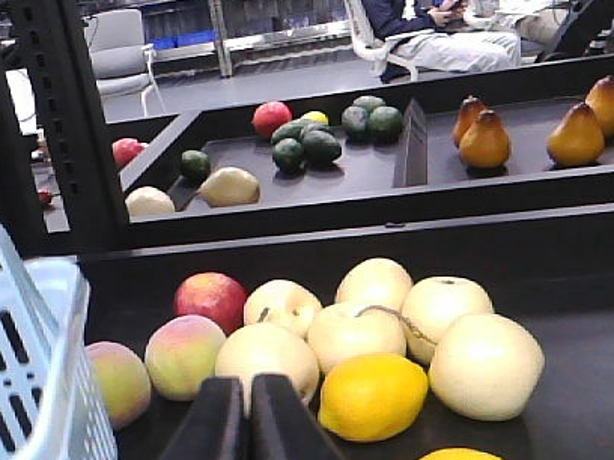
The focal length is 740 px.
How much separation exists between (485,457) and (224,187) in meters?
0.69

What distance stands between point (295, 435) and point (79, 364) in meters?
0.35

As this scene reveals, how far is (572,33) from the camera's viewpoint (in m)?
2.40

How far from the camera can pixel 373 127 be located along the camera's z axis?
1400 mm

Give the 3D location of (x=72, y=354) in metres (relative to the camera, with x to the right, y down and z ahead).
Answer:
(-0.129, 0.069, 0.402)

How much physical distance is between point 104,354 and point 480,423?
313mm

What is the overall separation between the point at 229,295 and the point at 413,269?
0.21 m

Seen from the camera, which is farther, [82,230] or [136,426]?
[82,230]

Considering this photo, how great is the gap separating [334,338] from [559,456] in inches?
7.38

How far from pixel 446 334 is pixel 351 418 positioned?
0.334 ft

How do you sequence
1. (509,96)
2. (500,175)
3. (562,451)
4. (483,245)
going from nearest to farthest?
(562,451) < (483,245) < (500,175) < (509,96)

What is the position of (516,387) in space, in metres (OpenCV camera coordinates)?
(0.151, 0.115, 0.555)

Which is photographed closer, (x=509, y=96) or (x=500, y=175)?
(x=500, y=175)

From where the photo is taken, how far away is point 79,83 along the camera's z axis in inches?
33.08

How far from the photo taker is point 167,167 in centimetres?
131.0

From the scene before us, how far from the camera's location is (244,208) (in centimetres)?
93.6

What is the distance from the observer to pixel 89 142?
849 mm

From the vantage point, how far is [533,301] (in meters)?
0.76

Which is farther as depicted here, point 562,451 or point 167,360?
point 167,360

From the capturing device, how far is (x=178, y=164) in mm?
1364

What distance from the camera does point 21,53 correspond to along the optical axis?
79.6 cm

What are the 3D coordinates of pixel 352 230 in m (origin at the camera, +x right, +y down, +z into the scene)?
(0.050, 0.001, 0.820)

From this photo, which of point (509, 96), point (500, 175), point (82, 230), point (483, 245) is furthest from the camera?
point (509, 96)
